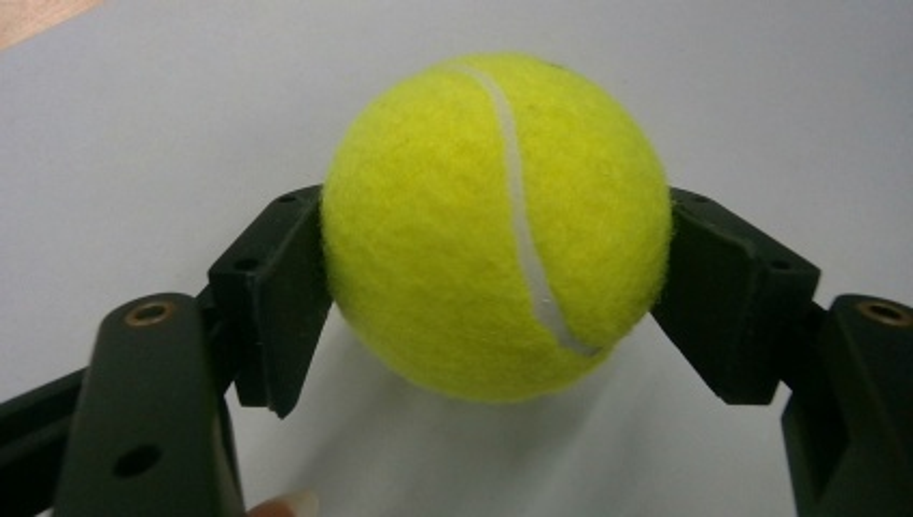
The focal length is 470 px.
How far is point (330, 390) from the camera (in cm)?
12.0
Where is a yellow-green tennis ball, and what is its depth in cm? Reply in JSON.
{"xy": [498, 216], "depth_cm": 5.8}
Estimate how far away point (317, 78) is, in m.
0.17
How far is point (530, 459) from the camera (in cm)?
11.7
